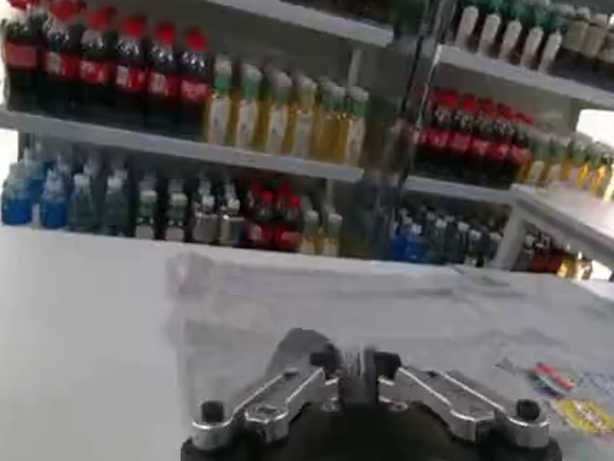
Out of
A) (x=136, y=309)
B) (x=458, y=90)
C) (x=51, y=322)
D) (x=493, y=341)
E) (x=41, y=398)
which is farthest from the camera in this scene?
(x=458, y=90)

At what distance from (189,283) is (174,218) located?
84.7 cm

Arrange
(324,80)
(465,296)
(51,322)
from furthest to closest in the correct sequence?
(324,80) → (465,296) → (51,322)

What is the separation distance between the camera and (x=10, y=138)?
1.361m

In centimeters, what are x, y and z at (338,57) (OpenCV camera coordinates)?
(10.3, -55.2, 153.0)

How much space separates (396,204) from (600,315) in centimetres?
74.1

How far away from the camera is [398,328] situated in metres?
0.427

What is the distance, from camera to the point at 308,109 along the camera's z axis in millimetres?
1233

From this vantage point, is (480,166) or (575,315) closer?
(575,315)

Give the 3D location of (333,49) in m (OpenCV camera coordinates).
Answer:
(0.083, -0.568, 1.512)

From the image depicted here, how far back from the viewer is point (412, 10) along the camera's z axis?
45.66 inches

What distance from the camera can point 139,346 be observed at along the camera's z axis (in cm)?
33.2

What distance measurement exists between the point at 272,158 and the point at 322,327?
86.8 centimetres

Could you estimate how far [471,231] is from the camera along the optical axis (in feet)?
4.889

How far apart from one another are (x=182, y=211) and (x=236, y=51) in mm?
530

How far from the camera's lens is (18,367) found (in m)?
0.291

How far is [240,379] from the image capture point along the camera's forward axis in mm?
322

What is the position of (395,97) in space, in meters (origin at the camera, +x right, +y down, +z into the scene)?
(0.219, -0.328, 1.179)

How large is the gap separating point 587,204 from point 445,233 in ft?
1.296

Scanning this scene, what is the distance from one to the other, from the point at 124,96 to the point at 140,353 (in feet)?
3.078

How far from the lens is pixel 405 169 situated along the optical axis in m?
1.222

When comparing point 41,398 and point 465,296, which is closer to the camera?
point 41,398

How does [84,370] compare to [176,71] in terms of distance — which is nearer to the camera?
[84,370]
